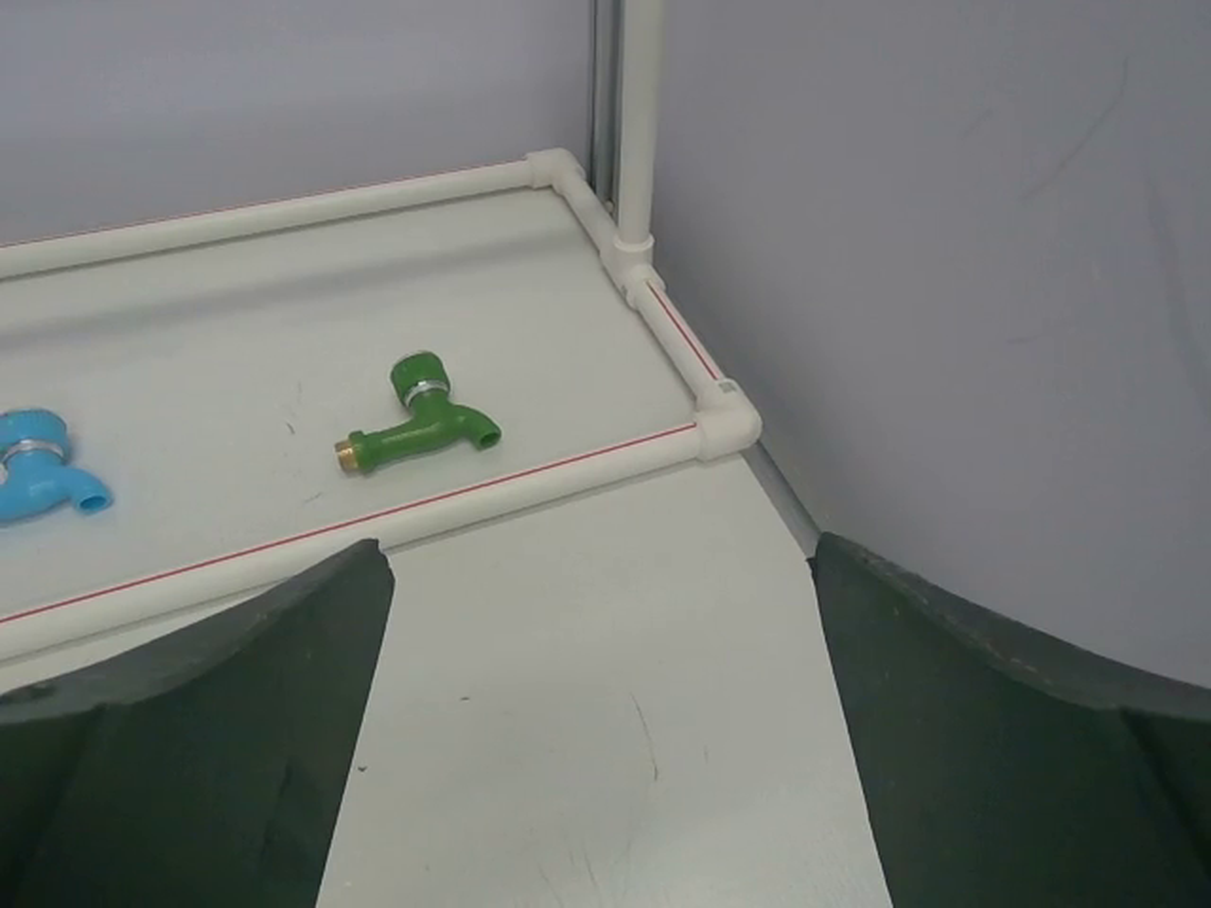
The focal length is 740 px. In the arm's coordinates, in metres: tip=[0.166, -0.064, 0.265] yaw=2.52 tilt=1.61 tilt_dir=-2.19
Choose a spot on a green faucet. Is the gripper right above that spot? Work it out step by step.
Green faucet: at (439, 420)
Spot straight below the gripper: (585, 864)
Error right in the picture ~ -0.101 m
Error up in the picture ~ 0.262 m
Picture right, in the arm's axes = (cos(yaw), sin(yaw)) = (cos(2.52), sin(2.52)) = (-0.813, 0.582)
Picture up, in the arm's axes = (-sin(yaw), cos(yaw)) = (-0.582, -0.813)
Move = error right * picture right + error up * picture up = -0.101 * (-0.813, 0.582) + 0.262 * (-0.582, -0.813) = (-0.070, -0.272) m
Target = tip + move = (0.166, -0.064) + (-0.070, -0.272) = (0.096, -0.336) m
Length of the move = sqrt((-0.070)**2 + (-0.272)**2) = 0.281 m
Lined up (within 0.02 m)? 0.281 >= 0.02, so no
